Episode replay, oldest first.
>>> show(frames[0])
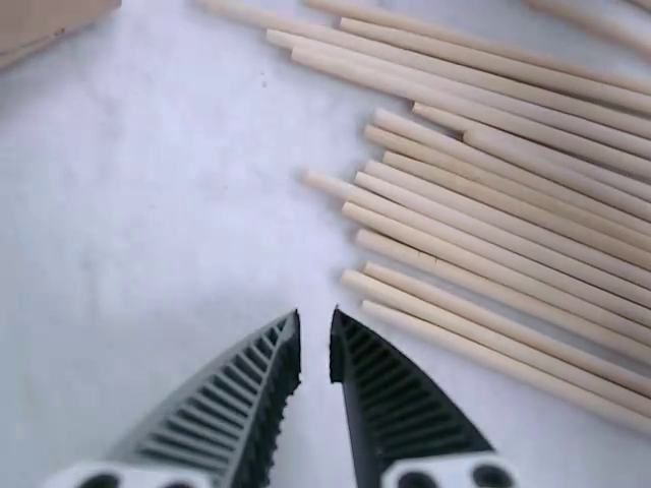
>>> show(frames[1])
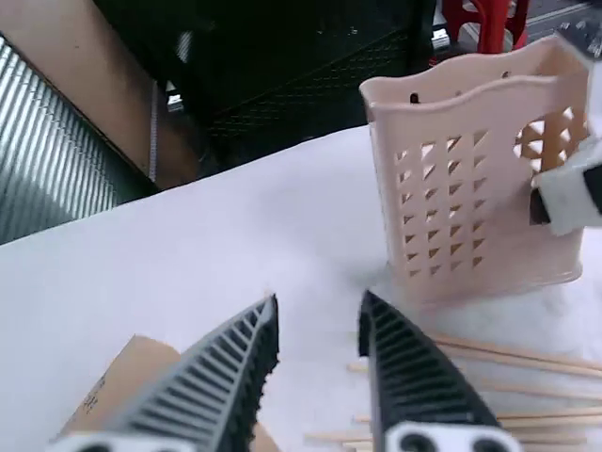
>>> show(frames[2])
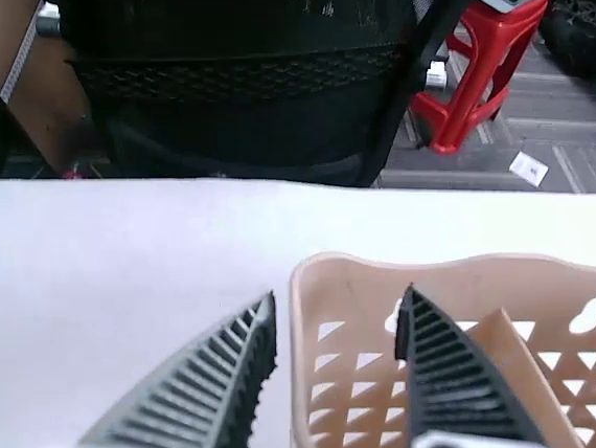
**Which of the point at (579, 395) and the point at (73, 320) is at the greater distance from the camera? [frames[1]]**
the point at (73, 320)

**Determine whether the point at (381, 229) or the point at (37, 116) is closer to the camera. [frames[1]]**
the point at (381, 229)

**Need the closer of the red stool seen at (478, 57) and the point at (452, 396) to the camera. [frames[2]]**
the point at (452, 396)

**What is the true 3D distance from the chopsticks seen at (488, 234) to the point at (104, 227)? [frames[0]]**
~14.0 centimetres

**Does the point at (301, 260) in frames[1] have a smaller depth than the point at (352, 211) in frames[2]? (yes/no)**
no

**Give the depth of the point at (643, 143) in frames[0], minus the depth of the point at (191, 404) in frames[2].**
8.4 centimetres

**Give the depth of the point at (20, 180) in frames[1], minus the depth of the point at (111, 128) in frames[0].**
61.1 centimetres

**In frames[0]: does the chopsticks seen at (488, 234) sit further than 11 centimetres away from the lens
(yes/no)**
yes

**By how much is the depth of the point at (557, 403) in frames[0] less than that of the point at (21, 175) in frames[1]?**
62.6 centimetres

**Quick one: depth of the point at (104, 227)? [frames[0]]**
~16.6 centimetres

